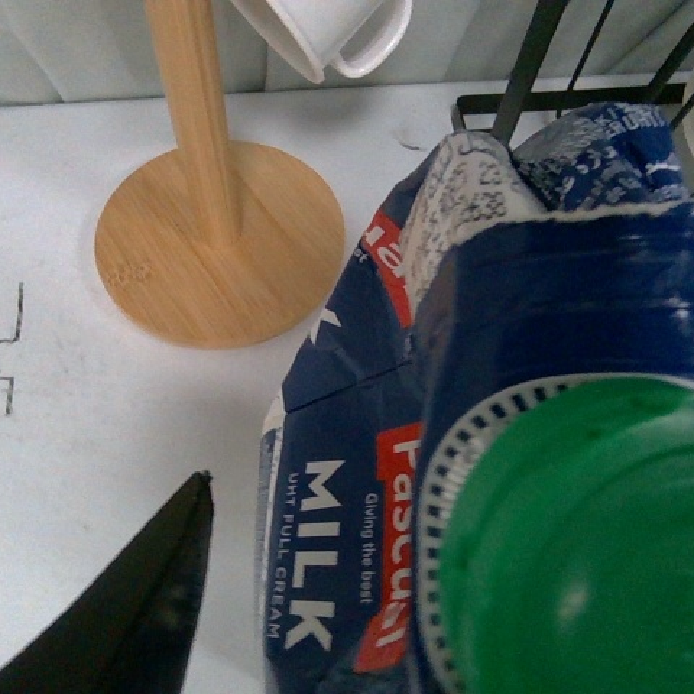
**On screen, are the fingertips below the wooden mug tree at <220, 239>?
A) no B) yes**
B

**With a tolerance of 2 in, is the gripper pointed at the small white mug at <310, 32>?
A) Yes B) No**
B

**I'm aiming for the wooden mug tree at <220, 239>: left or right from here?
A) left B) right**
A

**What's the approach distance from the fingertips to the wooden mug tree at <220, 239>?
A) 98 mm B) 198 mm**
B

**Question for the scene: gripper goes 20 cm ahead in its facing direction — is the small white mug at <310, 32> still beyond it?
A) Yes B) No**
B

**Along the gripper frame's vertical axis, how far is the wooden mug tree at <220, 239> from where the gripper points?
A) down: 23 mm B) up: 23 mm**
A

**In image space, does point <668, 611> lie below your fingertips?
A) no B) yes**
B

